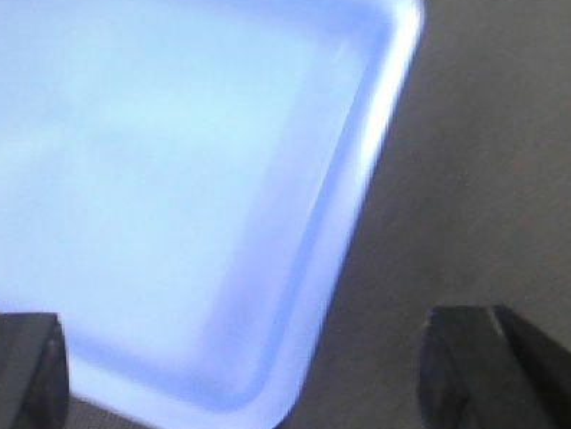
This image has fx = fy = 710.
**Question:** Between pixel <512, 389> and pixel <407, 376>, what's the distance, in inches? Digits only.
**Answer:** 10.5

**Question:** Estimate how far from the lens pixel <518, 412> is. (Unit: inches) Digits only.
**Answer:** 3.6

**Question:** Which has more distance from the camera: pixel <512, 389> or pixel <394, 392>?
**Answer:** pixel <394, 392>

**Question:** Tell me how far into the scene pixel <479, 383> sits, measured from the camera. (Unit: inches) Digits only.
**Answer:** 3.8

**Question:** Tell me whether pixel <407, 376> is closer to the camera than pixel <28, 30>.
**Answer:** Yes

